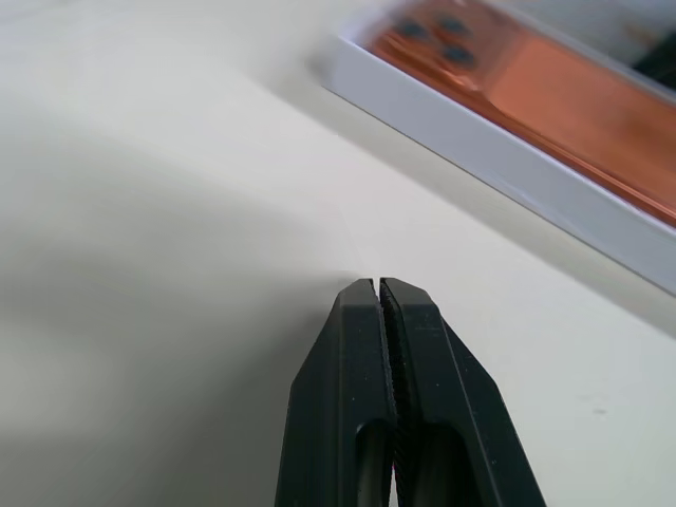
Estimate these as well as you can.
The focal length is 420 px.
How much is the distance from the point at column 261, row 306 to the point at column 440, row 86? I need it in cm.
about 9.7cm
How far is the point at column 276, row 113 from where the picture was taken? I need it in cm.
about 14.8cm
Can you estimate how far the point at column 356, row 106 is from the point at column 398, row 470? I need it in cm.
about 13.2cm
Determine whether the point at column 540, row 177 or the point at column 398, row 470 is closer to the camera.
the point at column 398, row 470
I'm trying to figure out if the point at column 356, row 106 or the point at column 261, row 306 is closer to the camera. Which?
the point at column 261, row 306
Need depth of the point at column 440, row 86 from the camera. I need it in cm.
about 14.2cm
The point at column 603, row 191 is how far from the camera? I need it in cm.
about 13.3cm
How far off is the point at column 540, row 177 from the point at column 603, row 191? I need it in cm.
about 1.9cm
